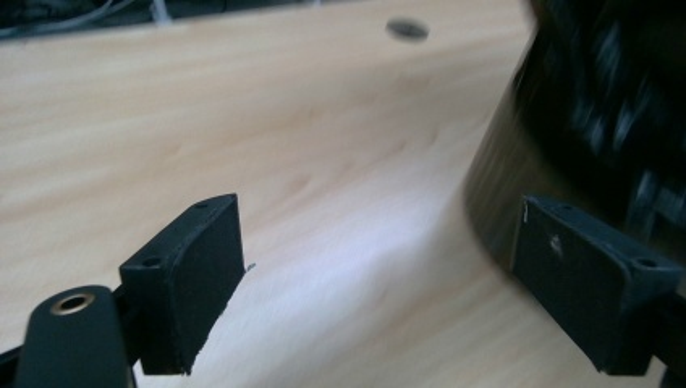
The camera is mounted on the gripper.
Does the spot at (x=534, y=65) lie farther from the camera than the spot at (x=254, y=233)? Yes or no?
no
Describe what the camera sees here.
A pair of black gripper fingers is held open over a pale wooden tabletop. On the right is a blurry rounded object with a brownish side and shiny black material over its upper part. A small dark round spot is on the table near the top, and some cables show past the far edge at the upper left.
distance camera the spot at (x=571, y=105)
about 10.4 cm
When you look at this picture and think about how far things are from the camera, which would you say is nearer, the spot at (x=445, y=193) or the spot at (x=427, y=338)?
the spot at (x=427, y=338)
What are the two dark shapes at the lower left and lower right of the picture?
The gripper's fingers
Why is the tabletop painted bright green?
The tabletop isn't green; it has a pale, light wood look.
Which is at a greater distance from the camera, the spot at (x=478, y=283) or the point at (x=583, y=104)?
the spot at (x=478, y=283)
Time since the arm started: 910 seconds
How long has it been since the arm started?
910 seconds
